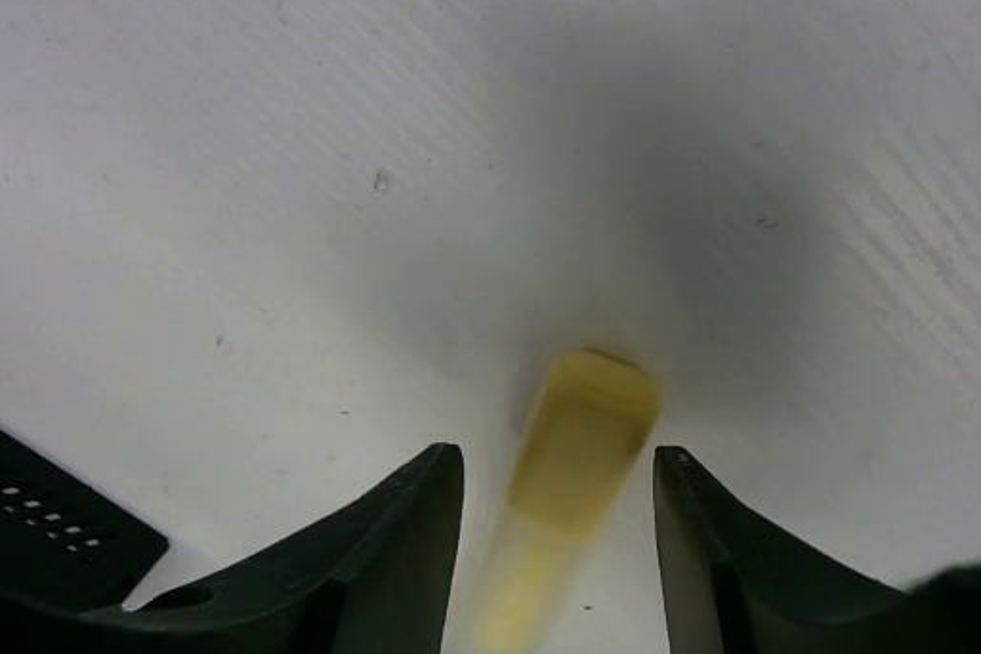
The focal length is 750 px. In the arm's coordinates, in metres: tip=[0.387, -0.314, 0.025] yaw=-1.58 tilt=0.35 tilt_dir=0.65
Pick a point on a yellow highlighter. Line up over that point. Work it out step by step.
Yellow highlighter: pixel (600, 405)
Where the gripper would land: (556, 463)
Gap right in the picture ≈ 0.009 m
Gap up in the picture ≈ 0.015 m
Picture right, in the arm's axes = (cos(yaw), sin(yaw)) = (cos(-1.58), sin(-1.58)) = (-0.009, -1.000)
Picture up, in the arm's axes = (-sin(yaw), cos(yaw)) = (1.000, -0.009)
Move = gap right × picture right + gap up × picture up = 0.009 × (-0.009, -1.000) + 0.015 × (1.000, -0.009) = (0.015, -0.009) m
New position = tip + move = (0.387, -0.314) + (0.015, -0.009) = (0.402, -0.323) m
Length of the move = √(0.015² + (-0.009)²) = 0.017 m
Lined up to begin with (within 0.02 m)? 0.017 < 0.02, so yes
